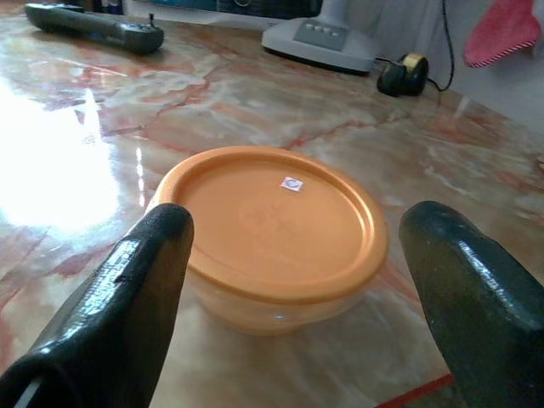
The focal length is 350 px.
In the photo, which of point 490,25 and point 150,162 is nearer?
point 150,162

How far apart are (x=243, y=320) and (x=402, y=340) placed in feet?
0.319

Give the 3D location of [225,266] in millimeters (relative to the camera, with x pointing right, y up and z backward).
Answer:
(-21, -27, -147)

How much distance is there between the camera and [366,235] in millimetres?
185

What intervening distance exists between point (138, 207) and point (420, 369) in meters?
0.213

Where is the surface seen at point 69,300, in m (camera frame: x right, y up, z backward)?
(-0.037, -0.018, -0.062)

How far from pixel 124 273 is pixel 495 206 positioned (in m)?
0.380

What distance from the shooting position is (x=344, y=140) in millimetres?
418

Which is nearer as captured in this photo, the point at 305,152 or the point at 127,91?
the point at 305,152

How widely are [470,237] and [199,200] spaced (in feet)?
0.471

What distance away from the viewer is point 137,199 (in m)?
0.266

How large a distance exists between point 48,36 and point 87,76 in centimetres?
17.0

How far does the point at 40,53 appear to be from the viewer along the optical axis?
46.5cm

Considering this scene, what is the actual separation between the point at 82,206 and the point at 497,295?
0.260 metres

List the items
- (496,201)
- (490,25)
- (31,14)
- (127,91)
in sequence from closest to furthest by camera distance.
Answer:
(496,201), (127,91), (31,14), (490,25)

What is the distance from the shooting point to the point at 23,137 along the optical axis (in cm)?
30.3

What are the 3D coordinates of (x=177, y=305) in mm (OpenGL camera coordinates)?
(-26, -27, -90)

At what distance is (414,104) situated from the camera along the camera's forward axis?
1.975 feet

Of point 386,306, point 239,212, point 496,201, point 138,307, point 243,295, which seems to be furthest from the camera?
point 496,201

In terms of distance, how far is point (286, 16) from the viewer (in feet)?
3.102

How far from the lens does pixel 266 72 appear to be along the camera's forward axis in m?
0.583

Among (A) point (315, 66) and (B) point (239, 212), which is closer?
(B) point (239, 212)

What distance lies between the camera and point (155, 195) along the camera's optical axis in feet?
0.590
